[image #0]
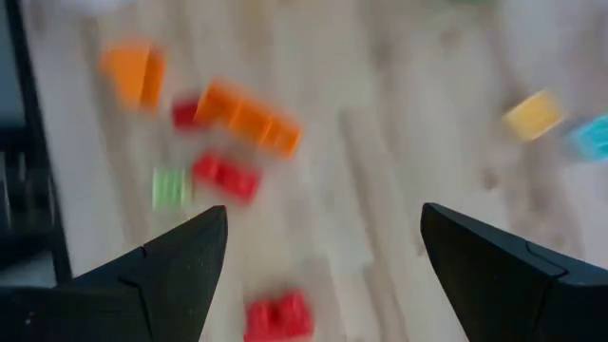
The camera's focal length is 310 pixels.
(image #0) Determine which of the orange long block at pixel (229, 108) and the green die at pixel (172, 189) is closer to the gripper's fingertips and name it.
the orange long block
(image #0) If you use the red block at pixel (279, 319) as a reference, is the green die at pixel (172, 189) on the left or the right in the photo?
left
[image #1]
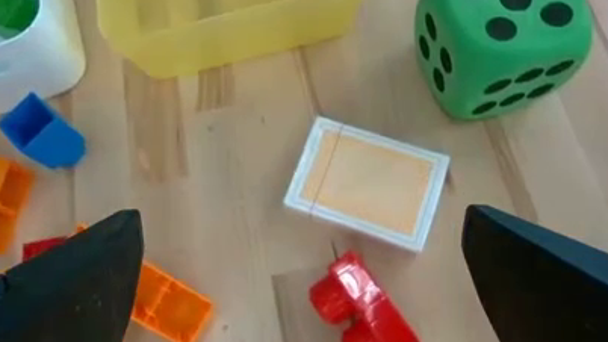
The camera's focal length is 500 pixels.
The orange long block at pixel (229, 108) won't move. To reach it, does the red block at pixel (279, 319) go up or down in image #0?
up
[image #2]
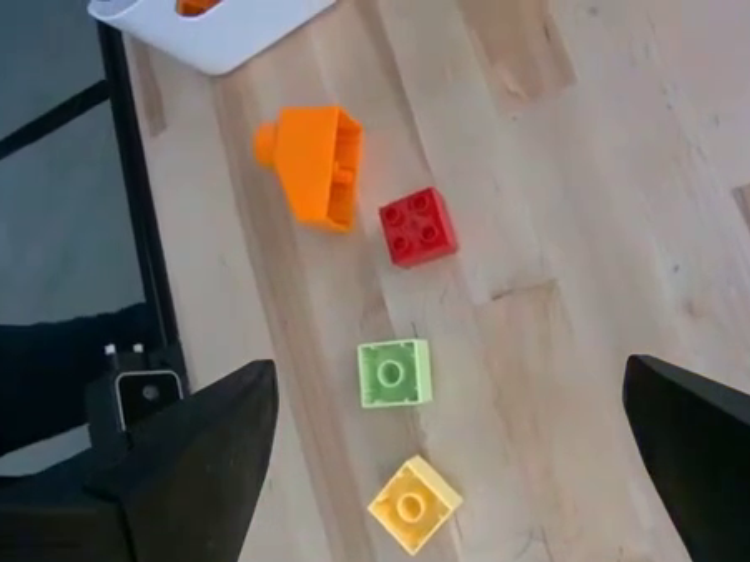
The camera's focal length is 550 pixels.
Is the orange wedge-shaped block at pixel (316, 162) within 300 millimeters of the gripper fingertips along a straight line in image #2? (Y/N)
Y
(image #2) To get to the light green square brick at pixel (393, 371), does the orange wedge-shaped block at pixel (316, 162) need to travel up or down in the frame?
down
